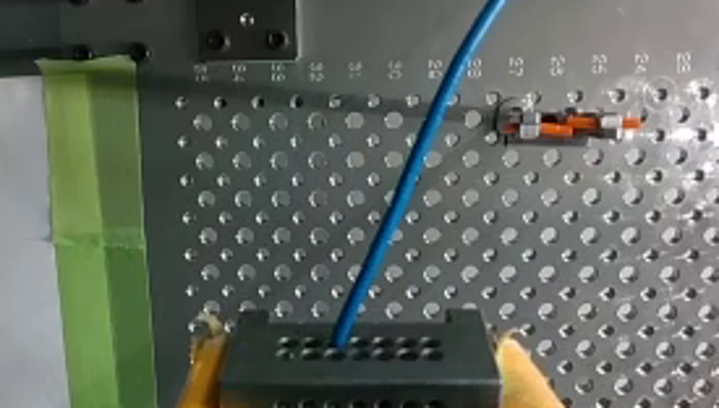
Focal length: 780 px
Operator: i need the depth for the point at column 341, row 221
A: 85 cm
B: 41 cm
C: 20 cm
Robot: B
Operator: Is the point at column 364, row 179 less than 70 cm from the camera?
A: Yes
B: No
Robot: A
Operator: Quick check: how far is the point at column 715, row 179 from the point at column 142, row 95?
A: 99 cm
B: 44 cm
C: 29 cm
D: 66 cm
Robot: C
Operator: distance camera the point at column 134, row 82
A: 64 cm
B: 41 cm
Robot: B
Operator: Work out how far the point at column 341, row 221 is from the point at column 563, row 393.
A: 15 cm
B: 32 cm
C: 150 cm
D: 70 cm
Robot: A
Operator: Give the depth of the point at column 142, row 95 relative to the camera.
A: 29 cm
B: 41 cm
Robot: B
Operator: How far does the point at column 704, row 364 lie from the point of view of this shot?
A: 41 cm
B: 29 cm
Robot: A
